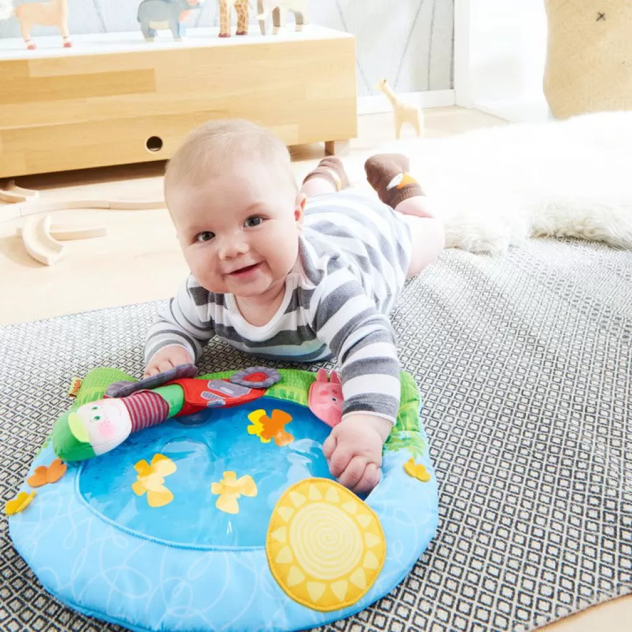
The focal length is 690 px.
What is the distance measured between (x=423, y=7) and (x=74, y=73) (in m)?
1.42

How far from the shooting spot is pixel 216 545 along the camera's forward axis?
0.66 meters

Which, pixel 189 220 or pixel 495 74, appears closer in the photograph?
pixel 189 220

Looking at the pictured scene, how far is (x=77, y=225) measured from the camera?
5.55 feet

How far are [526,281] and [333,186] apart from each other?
0.44m

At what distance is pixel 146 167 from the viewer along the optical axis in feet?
7.23

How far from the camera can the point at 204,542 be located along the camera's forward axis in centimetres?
66

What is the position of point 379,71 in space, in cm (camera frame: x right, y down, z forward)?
(25, -96, 272)

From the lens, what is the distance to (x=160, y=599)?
0.61 m

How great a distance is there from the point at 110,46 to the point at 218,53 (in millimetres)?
305

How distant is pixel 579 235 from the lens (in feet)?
4.62

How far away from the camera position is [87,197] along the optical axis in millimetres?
1932

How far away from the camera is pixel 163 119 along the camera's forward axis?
2016 mm

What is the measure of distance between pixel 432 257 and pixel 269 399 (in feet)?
1.82

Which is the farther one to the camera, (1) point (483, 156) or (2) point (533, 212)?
(1) point (483, 156)

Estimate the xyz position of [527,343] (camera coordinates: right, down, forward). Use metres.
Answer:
(0.32, 0.04, 1.04)

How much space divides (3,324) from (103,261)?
1.02ft

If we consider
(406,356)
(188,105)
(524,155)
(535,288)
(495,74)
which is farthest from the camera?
(495,74)

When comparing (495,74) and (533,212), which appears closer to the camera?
(533,212)

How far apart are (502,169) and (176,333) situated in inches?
38.6

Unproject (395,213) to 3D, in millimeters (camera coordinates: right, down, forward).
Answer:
(140, -180, 1216)

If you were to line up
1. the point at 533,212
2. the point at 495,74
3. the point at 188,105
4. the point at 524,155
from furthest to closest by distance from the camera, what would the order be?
the point at 495,74, the point at 188,105, the point at 524,155, the point at 533,212

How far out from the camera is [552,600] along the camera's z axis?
2.09 ft
